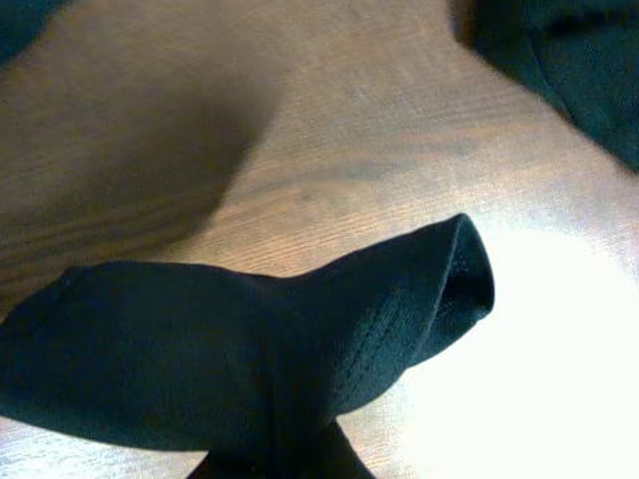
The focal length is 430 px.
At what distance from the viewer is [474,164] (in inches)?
10.11

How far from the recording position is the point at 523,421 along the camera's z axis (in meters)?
0.284

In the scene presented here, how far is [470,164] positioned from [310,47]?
4.45 inches

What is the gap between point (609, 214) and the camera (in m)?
0.266

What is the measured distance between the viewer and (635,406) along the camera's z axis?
0.287 meters

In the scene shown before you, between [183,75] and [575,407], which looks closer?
[183,75]

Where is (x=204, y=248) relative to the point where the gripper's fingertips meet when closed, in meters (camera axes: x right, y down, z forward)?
(-0.061, -0.029, 0.162)

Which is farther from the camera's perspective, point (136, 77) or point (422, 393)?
point (422, 393)

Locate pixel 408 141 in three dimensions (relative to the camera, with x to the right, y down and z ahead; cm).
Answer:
(5.0, -5.6, 25.3)

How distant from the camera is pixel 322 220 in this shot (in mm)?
257

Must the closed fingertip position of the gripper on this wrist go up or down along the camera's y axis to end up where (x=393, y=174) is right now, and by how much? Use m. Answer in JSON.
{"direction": "up", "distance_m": 0.072}

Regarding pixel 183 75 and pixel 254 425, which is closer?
pixel 254 425

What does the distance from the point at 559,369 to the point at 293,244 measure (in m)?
0.183

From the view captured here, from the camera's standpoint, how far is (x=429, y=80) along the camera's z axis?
24.8cm

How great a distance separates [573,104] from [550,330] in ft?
0.435

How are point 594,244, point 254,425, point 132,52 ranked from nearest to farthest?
1. point 254,425
2. point 132,52
3. point 594,244

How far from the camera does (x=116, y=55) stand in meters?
0.237

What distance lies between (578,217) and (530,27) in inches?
4.49

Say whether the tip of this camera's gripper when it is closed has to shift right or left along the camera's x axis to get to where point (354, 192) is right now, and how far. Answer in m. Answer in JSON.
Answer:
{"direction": "right", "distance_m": 0.028}

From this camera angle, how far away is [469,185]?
259mm

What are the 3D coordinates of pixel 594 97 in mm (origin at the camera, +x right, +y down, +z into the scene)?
(141, -73, 233)

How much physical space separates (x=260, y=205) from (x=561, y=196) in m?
0.175

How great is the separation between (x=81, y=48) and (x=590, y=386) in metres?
0.368

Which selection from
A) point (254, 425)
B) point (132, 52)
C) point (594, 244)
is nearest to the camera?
point (254, 425)

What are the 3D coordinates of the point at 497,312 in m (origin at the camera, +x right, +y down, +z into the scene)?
(0.107, 0.044, 0.272)

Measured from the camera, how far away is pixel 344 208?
0.843ft

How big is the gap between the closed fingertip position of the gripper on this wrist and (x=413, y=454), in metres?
0.228
